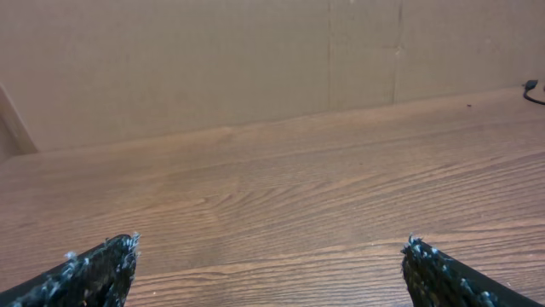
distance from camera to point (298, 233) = 326 mm
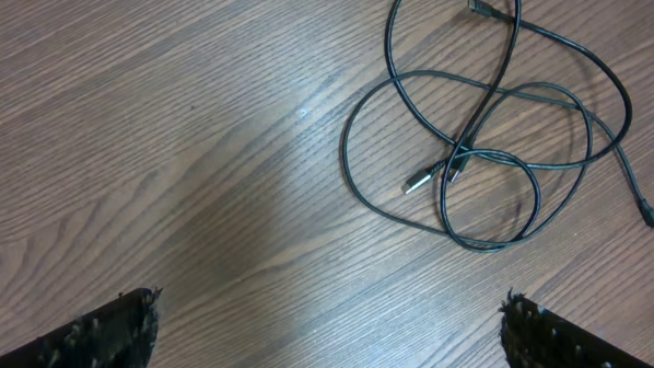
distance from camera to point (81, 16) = 297 mm
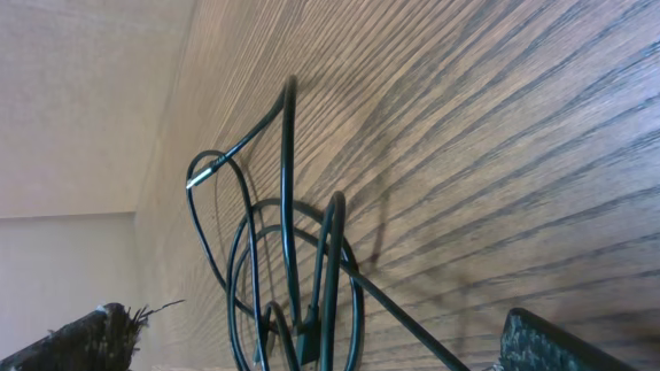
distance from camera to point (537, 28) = 111 mm
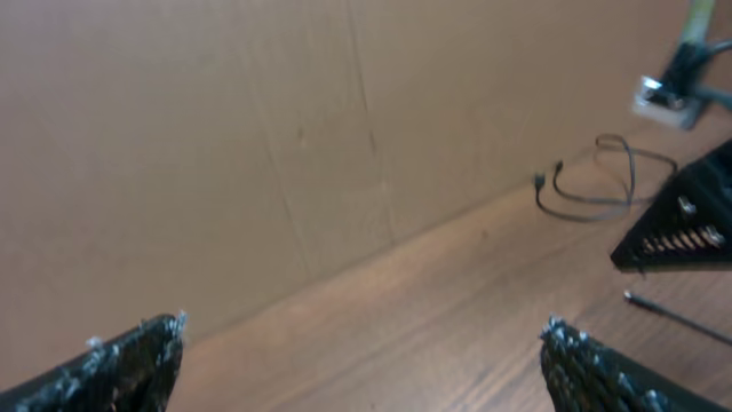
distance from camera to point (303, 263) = 563 mm
